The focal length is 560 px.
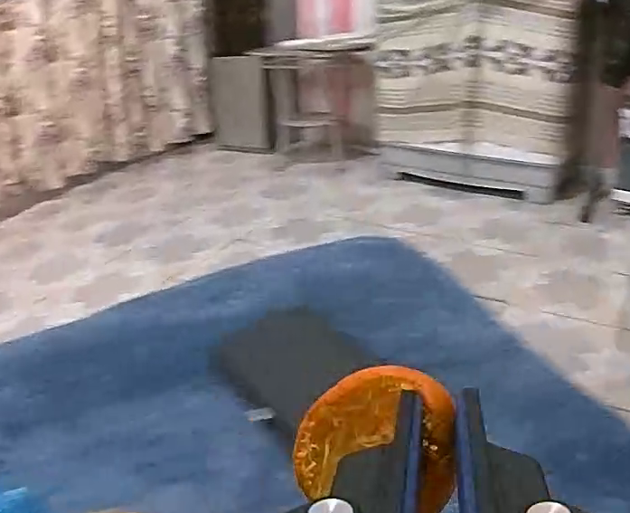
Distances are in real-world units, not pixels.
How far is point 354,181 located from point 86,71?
55.24 inches

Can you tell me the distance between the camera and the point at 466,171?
2061mm

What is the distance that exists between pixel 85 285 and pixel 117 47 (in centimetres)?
140.8

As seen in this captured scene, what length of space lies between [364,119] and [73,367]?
2374 mm

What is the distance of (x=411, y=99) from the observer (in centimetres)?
207.7

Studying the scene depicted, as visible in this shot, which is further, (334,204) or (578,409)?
(334,204)

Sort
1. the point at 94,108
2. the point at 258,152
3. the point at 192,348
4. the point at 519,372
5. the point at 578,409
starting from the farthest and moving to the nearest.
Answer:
the point at 258,152
the point at 94,108
the point at 192,348
the point at 519,372
the point at 578,409

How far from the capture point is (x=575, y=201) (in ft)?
6.49

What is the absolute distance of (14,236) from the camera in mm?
2092

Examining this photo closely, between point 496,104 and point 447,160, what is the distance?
0.30 meters

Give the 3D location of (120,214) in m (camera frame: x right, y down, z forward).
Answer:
(-0.796, -0.168, 2.174)

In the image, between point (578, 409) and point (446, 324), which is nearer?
point (578, 409)

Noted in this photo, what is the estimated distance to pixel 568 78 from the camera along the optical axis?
174.5 cm

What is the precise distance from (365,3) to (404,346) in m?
2.53

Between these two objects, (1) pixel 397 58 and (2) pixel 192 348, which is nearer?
(2) pixel 192 348

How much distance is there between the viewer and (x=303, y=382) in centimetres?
34.0

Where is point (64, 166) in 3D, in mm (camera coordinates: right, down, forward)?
(-1227, -424, 2489)

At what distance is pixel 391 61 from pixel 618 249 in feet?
3.65

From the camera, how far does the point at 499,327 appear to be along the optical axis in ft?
1.29

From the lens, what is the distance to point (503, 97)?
1.87 metres

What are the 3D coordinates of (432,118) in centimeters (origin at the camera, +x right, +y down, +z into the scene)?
(43.6, -53.1, 205.7)

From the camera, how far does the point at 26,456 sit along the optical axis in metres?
0.31

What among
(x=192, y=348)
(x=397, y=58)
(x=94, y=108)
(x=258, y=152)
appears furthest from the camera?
(x=258, y=152)
